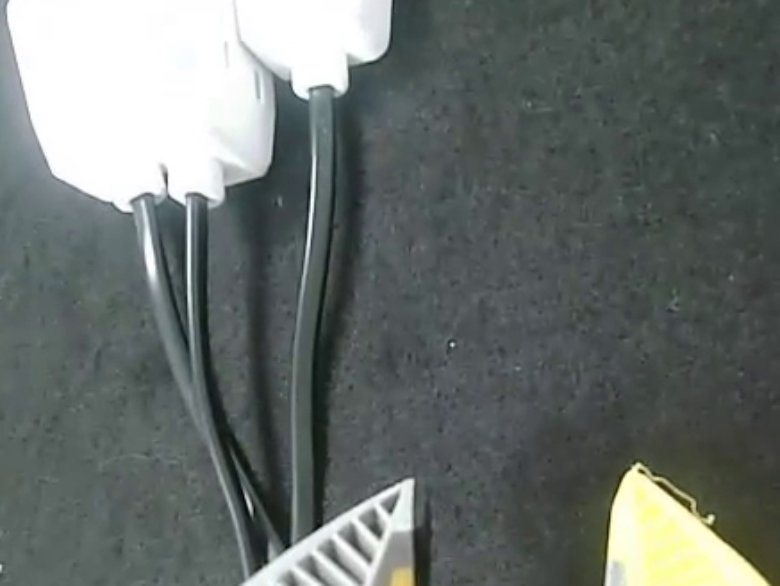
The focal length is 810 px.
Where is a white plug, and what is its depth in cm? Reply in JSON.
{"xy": [315, 13], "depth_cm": 15.9}
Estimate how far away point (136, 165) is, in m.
0.162
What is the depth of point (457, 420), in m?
0.157
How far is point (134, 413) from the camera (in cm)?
18.2
